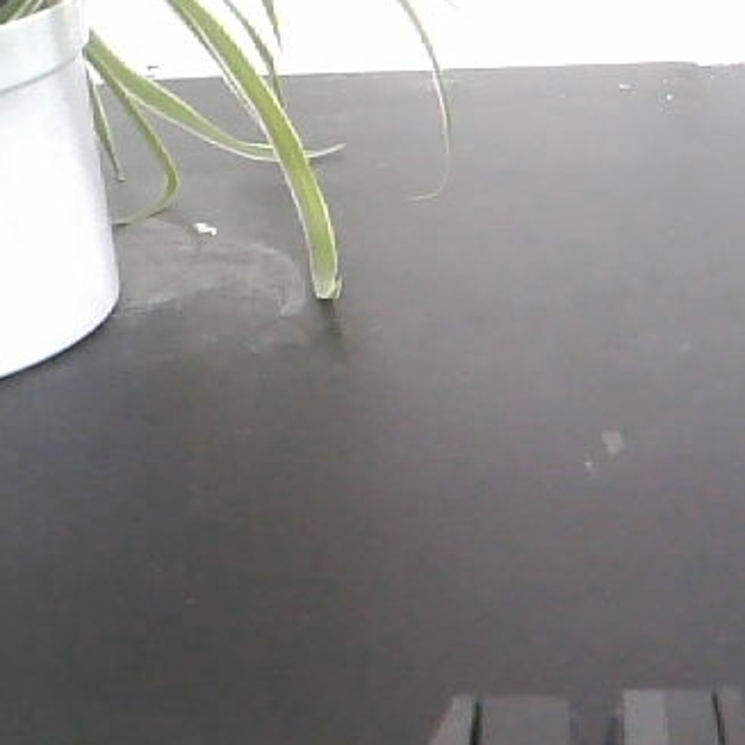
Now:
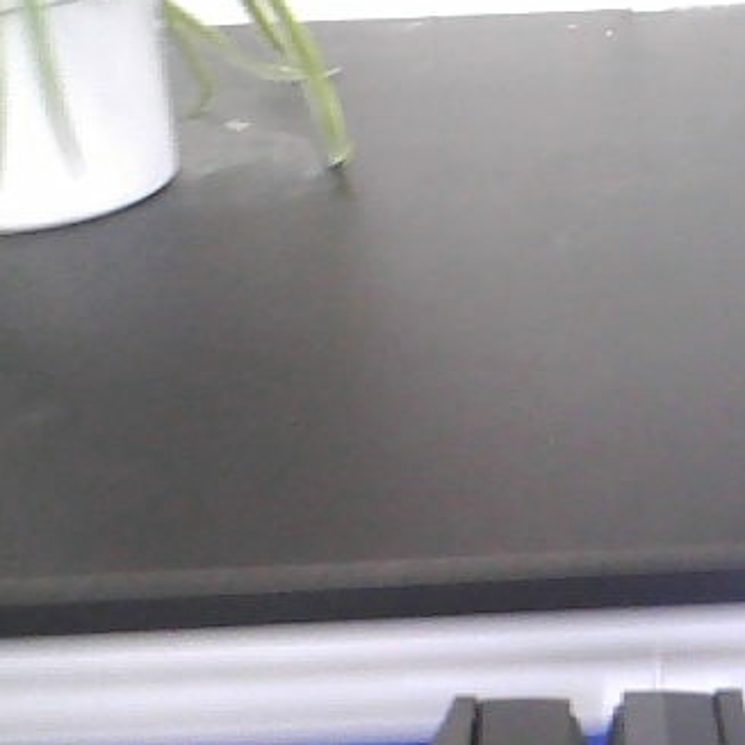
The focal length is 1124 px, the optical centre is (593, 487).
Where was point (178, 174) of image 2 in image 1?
[117, 310]
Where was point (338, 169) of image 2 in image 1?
[327, 304]
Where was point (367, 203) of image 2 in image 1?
[362, 360]
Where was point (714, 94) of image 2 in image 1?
out of view
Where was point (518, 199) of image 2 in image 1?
[559, 357]
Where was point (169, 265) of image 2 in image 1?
[86, 467]
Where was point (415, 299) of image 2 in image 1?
[417, 538]
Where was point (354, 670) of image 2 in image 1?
out of view
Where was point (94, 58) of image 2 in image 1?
out of view
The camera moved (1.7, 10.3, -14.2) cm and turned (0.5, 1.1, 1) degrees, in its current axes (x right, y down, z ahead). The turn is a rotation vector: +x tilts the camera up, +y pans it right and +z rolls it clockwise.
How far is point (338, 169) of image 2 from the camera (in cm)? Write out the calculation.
In image 1: (327, 304)
Lens distortion: small
Without the rotation = (327, 304) rotated by (-0.5, -1.1, -1) degrees = (301, 318)
Disparity in y = 318 - 169 = 149 px
Pixels from centre = 318 - 487 = -169 px
Depth = (focal length × move down - pixels from centre × move ahead) / disparity = (1124 × 10.3 - (-169) × (-14.2)) / 149 = (11577.2 - 2399.8) / 149 = 9177.4 / 149 = 61.6 cm
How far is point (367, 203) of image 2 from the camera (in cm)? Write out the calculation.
In image 1: (362, 360)
Lens distortion: small
Without the rotation = (362, 360) rotated by (-0.5, -1.1, -1) degrees = (338, 374)
Disparity in y = 374 - 203 = 171 px
Pixels from centre = 374 - 487 = -113 px
Depth = (focal length × move down - pixels from centre × move ahead) / disparity = (1124 × 10.3 - (-113) × (-14.2)) / 171 = (11577.2 - 1604.6) / 171 = 9972.6 / 171 = 58.3 cm
